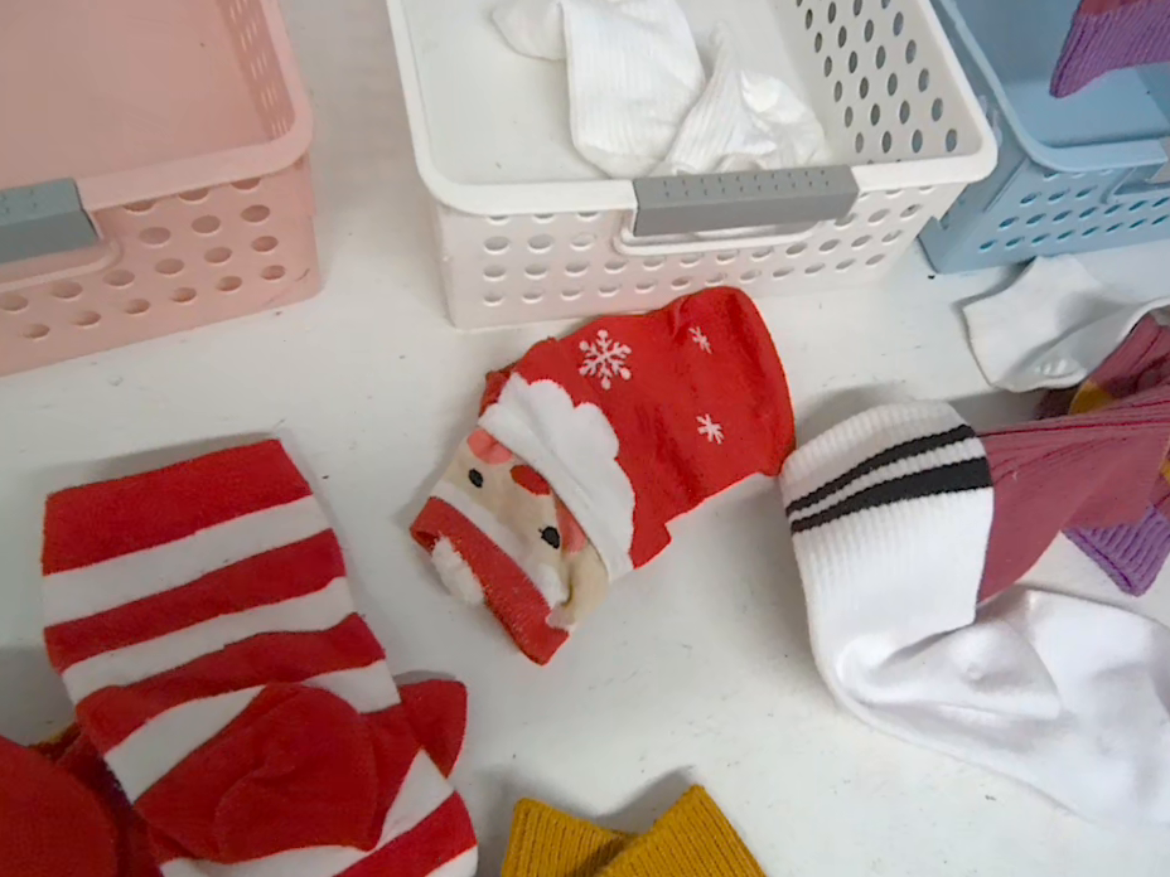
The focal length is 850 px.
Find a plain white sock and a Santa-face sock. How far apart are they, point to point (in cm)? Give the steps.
Plain white sock: at (1059, 691), depth ~ 29.1 cm
Santa-face sock: at (638, 412), depth ~ 31.9 cm
Offset in the image plane ~ 17.2 cm
Depth offset = 31.9 - 29.1 = 2.8 cm
Straight-line distance = sqrt(offset in the image plane**2 + depth offset**2) = sqrt(17.2**2 + 2.8**2) = 17.4 cm
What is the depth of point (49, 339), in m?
0.28
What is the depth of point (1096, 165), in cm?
32.5
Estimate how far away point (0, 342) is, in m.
0.27
